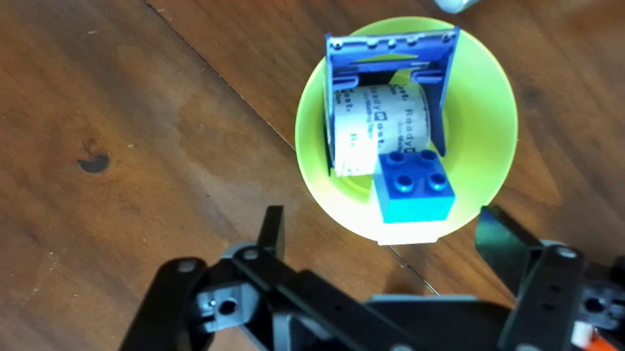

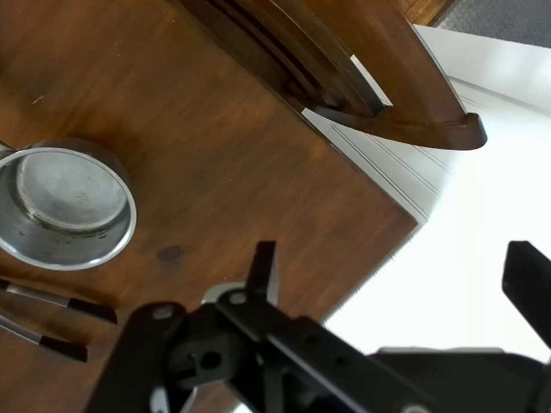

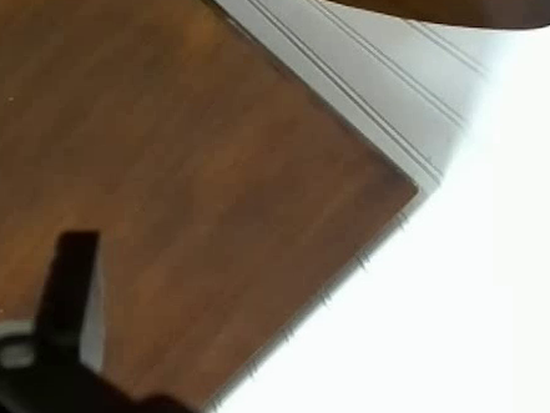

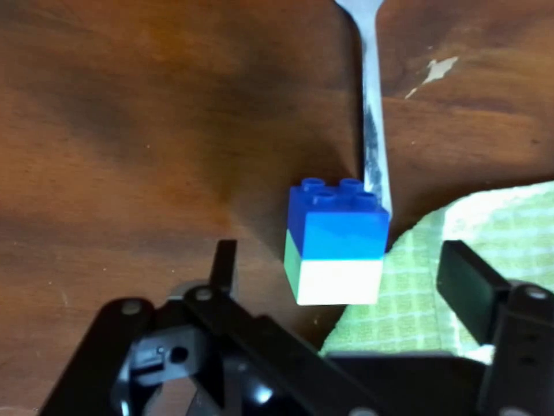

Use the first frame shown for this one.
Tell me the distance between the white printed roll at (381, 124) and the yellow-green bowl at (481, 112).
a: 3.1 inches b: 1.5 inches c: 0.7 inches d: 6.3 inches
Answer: a: 3.1 inches
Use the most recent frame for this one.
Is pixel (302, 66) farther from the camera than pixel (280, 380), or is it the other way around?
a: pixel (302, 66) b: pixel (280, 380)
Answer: a: pixel (302, 66)
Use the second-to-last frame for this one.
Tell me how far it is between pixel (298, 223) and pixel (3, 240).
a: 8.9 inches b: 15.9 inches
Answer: a: 8.9 inches
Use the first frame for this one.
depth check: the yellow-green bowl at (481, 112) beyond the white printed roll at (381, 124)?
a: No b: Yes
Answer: b: Yes
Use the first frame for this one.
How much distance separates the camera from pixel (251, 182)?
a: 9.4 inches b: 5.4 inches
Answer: a: 9.4 inches
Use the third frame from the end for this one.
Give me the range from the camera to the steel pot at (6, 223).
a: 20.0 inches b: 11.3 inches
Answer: a: 20.0 inches
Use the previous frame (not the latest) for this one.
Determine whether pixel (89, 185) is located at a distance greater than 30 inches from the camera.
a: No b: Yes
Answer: a: No
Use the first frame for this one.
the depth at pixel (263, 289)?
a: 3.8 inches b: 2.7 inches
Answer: a: 3.8 inches
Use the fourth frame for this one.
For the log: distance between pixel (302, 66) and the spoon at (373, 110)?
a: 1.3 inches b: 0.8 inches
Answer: a: 1.3 inches
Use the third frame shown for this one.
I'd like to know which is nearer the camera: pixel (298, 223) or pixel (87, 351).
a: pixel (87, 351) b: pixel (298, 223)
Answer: a: pixel (87, 351)
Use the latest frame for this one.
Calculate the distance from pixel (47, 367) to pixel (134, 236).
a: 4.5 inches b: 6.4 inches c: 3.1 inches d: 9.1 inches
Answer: c: 3.1 inches
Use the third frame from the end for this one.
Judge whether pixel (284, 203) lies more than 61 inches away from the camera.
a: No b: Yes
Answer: a: No
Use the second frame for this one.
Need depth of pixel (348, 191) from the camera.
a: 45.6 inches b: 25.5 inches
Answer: b: 25.5 inches
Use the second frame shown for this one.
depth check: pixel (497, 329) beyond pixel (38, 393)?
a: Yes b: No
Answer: b: No
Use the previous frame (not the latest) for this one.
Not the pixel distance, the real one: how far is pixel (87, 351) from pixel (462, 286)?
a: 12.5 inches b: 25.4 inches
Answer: b: 25.4 inches
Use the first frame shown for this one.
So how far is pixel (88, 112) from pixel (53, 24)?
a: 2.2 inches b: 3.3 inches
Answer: a: 2.2 inches
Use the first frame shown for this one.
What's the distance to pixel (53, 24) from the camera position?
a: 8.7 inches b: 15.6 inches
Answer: a: 8.7 inches
